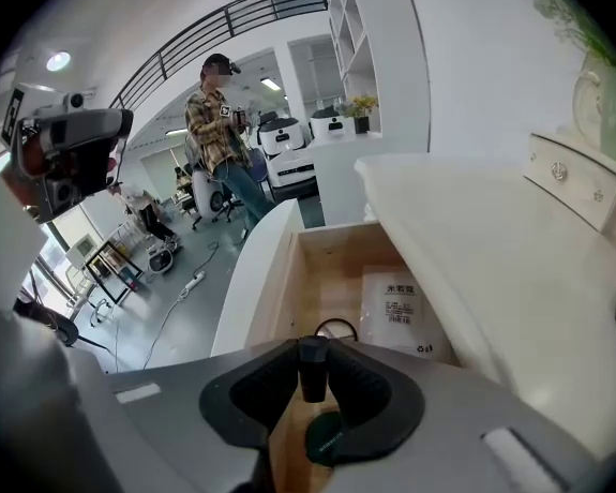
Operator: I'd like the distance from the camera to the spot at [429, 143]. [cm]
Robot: About 61.6 cm.
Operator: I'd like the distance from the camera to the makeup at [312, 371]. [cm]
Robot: About 8.6 cm.
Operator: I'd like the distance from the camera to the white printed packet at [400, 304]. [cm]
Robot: About 18.8 cm.
